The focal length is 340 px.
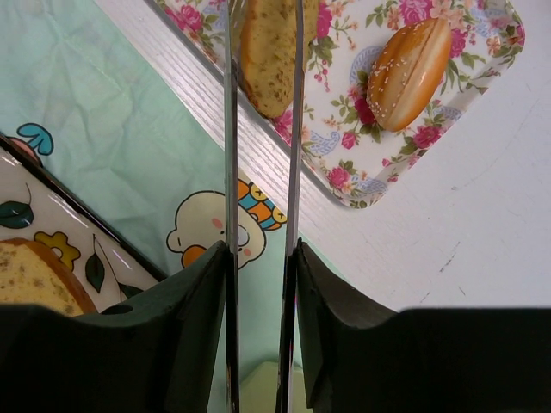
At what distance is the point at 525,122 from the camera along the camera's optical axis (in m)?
0.304

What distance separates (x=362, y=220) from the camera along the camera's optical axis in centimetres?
28.4

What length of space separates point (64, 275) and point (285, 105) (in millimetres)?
187

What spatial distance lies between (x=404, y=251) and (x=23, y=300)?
11.23 inches

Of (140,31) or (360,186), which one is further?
(360,186)

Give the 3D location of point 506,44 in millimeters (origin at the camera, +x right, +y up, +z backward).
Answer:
(195, 141, -282)

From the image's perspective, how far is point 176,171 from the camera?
0.250 metres

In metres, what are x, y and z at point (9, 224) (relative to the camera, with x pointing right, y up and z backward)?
(-0.180, -0.009, -0.225)

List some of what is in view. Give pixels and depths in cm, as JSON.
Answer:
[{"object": "wedge-like slice", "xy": [269, 44], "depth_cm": 21.4}, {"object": "seeded roll", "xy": [409, 65], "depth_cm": 22.3}]

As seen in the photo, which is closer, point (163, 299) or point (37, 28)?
point (163, 299)

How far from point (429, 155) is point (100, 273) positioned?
0.908ft

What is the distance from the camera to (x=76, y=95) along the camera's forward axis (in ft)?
0.760

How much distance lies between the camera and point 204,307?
98mm

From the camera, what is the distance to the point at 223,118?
252 millimetres

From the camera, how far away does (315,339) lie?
0.249 feet

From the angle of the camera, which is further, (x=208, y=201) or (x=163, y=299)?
(x=208, y=201)

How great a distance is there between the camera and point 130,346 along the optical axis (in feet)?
0.163

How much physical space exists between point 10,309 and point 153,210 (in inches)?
8.84
